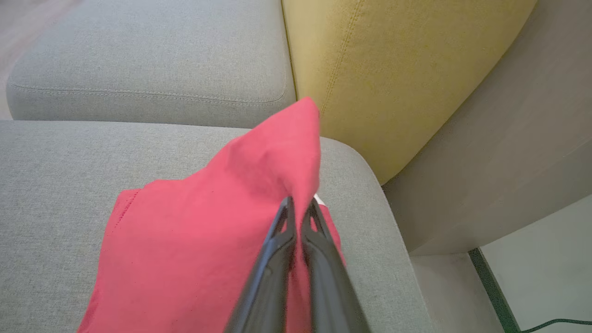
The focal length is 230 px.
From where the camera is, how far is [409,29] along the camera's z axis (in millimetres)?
315

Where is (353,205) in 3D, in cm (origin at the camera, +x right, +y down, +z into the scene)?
(7.6, 2.7, 30.5)

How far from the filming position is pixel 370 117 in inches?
17.22

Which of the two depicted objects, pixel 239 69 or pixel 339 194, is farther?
pixel 239 69

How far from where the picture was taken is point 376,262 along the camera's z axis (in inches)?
10.10

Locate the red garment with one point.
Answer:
(208,218)

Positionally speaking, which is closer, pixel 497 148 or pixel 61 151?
pixel 61 151

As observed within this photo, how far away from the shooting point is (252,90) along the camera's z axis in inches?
17.92

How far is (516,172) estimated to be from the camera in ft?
1.201

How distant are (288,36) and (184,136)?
49.1 centimetres

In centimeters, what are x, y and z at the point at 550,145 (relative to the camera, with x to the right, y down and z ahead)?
(37.7, -5.9, 32.1)

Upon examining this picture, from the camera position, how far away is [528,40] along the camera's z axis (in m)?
0.335

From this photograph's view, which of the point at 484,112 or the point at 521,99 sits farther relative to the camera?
the point at 484,112

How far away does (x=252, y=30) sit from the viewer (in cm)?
58.1

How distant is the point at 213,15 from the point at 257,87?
11.60 inches

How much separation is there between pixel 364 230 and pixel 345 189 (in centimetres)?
6.5

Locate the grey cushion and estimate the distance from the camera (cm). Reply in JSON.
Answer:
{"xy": [46, 185], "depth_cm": 22.8}

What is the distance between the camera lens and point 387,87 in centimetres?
38.8

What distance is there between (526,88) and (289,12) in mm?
593
